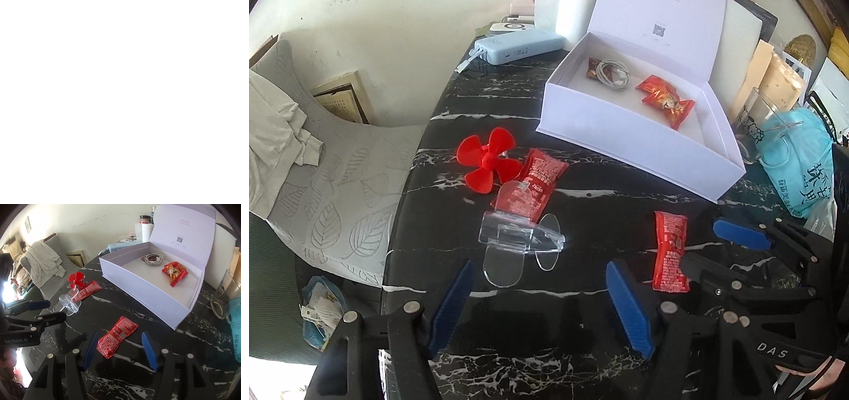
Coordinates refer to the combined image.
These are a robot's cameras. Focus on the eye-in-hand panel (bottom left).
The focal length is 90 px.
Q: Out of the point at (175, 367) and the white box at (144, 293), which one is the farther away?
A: white box at (144, 293)
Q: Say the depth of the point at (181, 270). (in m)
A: 0.206
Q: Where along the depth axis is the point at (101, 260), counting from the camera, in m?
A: 0.199
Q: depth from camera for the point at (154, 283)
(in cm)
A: 21.1
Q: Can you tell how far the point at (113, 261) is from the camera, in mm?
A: 232
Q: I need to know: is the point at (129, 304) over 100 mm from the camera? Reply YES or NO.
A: YES
